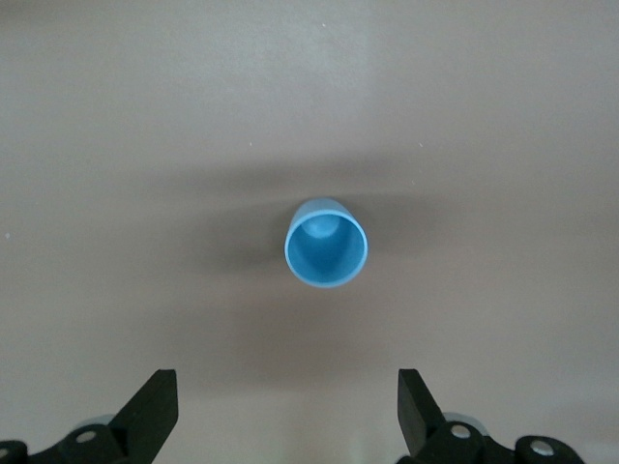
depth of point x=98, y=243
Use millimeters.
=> 441 mm
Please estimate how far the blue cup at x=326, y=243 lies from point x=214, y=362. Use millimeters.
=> 234 mm
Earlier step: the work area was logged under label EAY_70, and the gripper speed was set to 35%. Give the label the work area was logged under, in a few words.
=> EAY_70
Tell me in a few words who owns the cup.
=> Can't tell from the photo
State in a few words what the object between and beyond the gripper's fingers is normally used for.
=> Holding drinks
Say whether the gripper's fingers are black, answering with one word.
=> Yes
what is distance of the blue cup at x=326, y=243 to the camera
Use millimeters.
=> 434 mm
